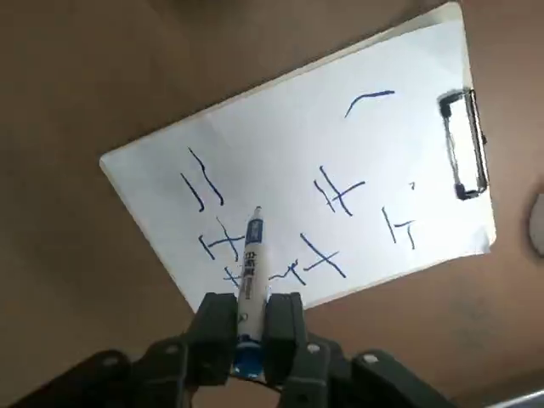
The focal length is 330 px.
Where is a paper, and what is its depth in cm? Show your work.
Location: (337, 148)
Opposite edges: (146, 236), (446, 142)
Span in pixels = √((446 − 146)² + (236 − 142)²) = 314 px
True span ≈ 27.8 cm
Distance from the camera = focal length × true span / span in pixels = 330 × 27.8 / 314 = 29.2 cm
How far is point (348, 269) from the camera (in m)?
0.326
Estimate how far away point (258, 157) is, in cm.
27.9
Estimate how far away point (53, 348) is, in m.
0.358
